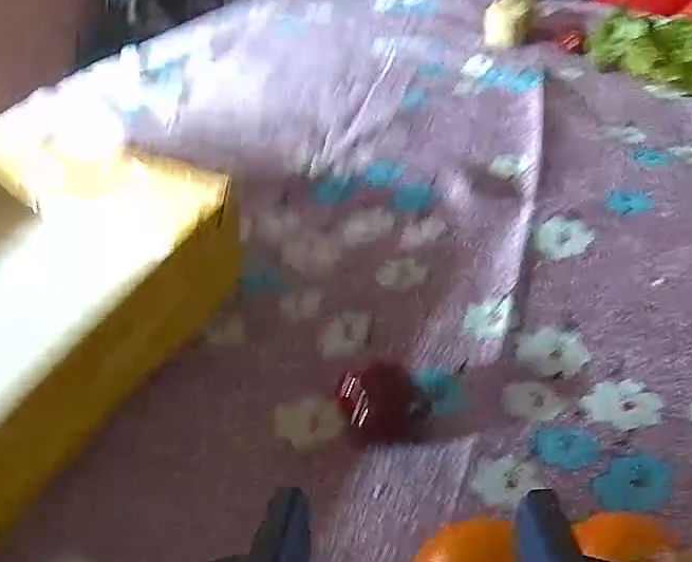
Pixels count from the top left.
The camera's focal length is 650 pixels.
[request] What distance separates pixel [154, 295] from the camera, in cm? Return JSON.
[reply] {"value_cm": 22.3}
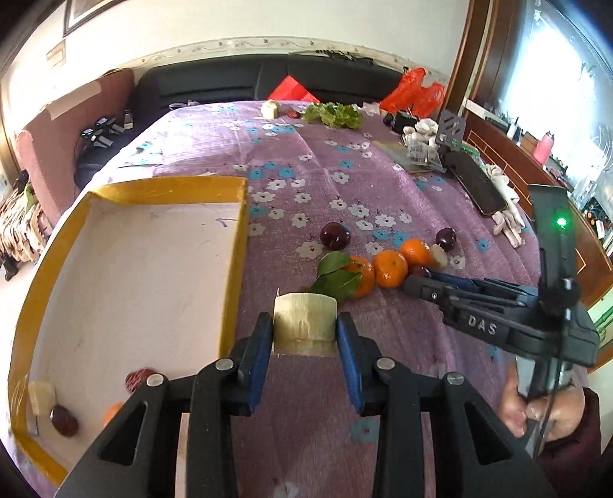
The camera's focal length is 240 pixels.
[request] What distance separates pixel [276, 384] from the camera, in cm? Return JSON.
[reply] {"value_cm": 14.8}
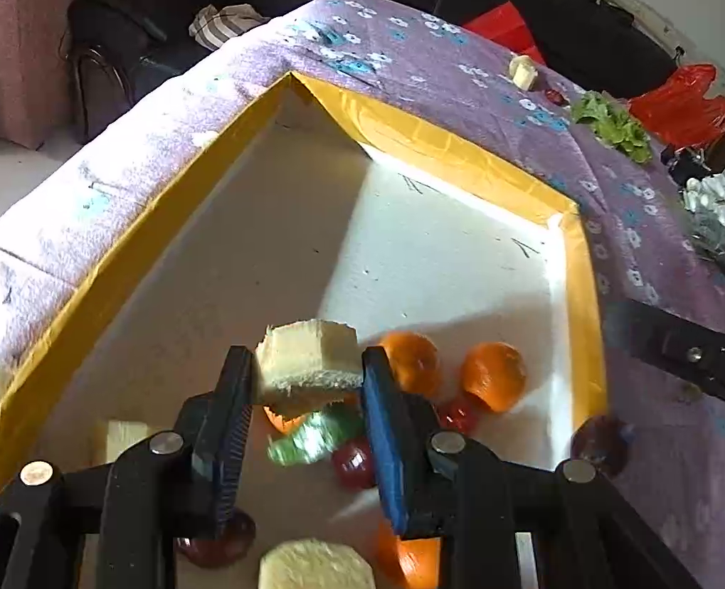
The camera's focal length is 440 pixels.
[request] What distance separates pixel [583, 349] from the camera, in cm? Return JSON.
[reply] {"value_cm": 22.0}
